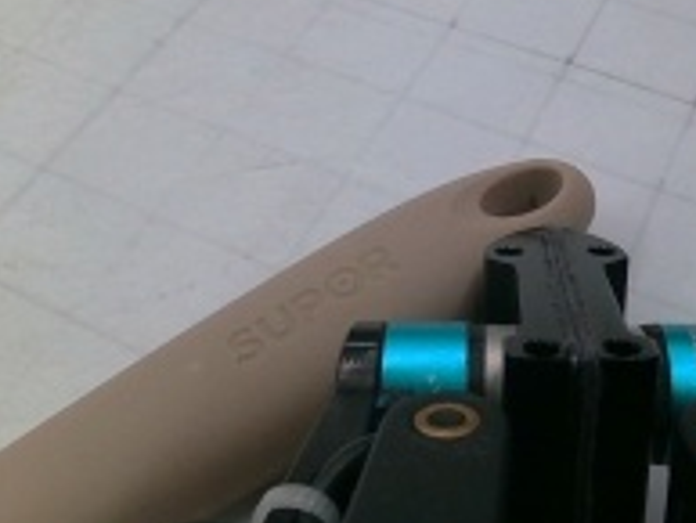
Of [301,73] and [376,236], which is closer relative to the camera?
[376,236]

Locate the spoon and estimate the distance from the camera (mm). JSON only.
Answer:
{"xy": [124, 438], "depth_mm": 93}

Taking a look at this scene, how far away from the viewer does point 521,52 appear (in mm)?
141

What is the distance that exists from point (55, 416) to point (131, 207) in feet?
0.128

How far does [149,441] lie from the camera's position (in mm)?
94

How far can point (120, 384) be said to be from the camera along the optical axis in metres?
0.098

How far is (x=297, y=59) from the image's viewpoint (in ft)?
0.484

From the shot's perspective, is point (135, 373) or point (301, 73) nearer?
point (135, 373)

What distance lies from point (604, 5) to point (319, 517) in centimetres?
11.7

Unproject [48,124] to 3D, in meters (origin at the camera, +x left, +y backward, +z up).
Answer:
(0.052, -0.147, 0.024)

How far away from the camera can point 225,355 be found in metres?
0.098

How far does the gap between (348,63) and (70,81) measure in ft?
0.168

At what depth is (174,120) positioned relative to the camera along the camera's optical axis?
0.471ft

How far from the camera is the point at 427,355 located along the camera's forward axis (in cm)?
8.1

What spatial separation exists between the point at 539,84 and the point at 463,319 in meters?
0.056

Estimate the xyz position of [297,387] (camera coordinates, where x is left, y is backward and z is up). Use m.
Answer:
(0.006, -0.097, -0.015)

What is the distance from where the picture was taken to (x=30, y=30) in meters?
0.161

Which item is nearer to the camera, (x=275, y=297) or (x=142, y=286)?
(x=275, y=297)
